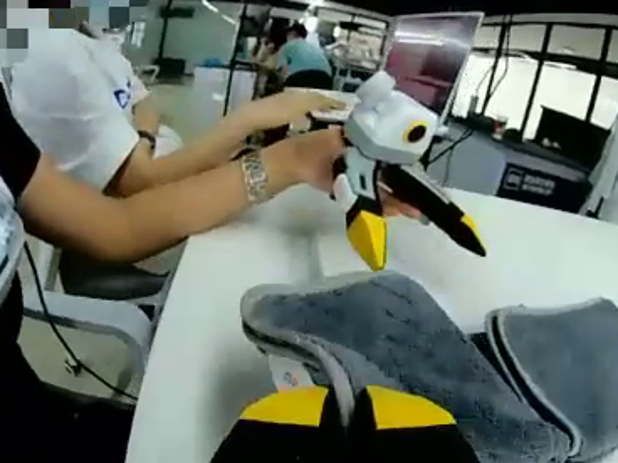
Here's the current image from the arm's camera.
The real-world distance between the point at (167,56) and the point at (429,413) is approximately 6.484 m.
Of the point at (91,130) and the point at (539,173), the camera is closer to the point at (91,130).
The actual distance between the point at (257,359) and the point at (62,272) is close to 0.625 m.
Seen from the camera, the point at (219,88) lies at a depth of 3.557 m.
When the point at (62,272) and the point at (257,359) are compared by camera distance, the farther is the point at (62,272).
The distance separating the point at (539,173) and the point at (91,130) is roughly 2.420 m.
